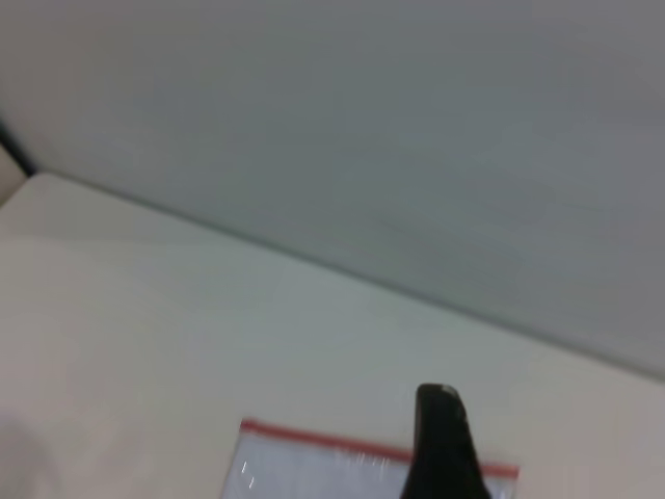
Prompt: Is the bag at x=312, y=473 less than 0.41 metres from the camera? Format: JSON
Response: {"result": false}

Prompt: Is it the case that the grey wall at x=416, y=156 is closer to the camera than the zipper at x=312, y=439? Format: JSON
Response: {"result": true}

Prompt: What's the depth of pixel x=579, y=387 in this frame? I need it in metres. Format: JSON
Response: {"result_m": 0.739}

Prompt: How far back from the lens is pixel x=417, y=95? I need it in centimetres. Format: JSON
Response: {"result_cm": 50.6}

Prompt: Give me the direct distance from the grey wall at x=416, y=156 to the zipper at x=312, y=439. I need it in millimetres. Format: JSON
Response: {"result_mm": 366}

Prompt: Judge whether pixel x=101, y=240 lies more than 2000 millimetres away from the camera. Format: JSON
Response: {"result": false}

